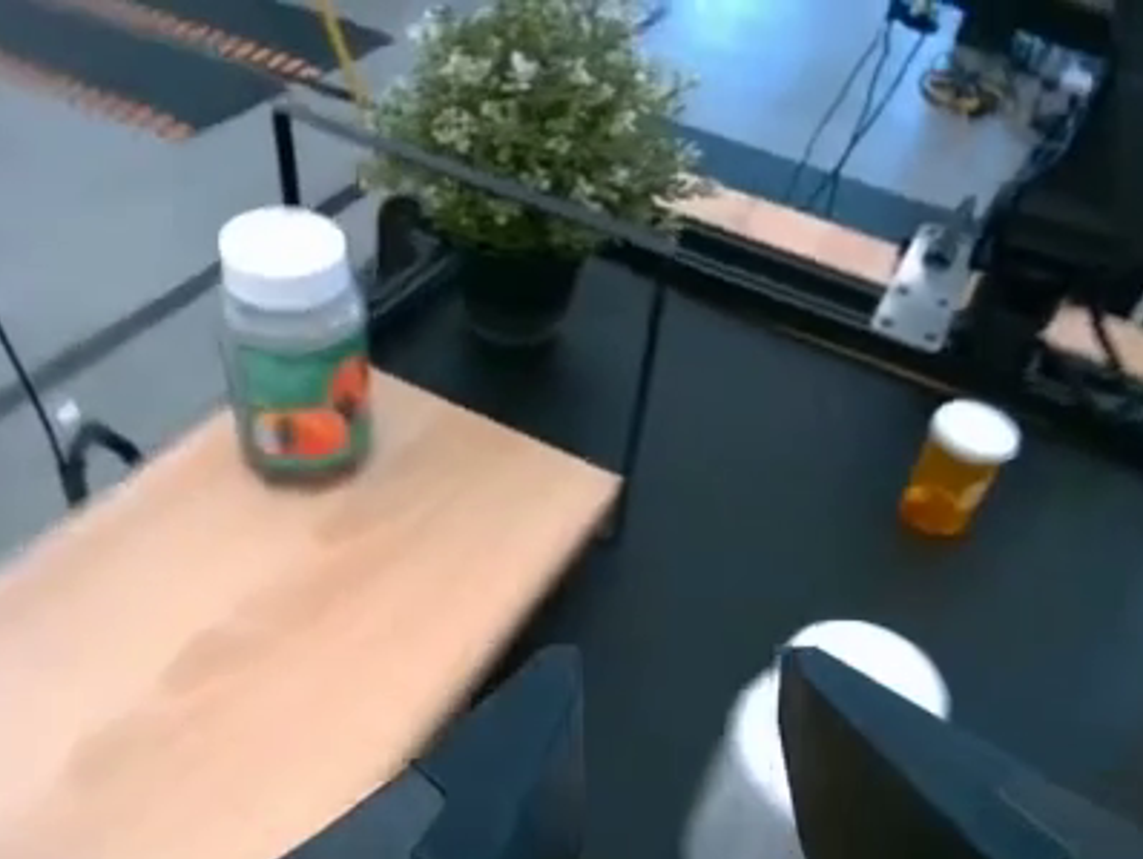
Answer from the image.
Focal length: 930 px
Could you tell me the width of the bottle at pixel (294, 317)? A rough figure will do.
60 mm
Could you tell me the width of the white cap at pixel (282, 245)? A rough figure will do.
49 mm
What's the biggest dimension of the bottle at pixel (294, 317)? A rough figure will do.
120 mm
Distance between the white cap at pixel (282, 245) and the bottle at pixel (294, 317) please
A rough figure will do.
30 mm
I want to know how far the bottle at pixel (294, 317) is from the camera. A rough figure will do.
378 mm
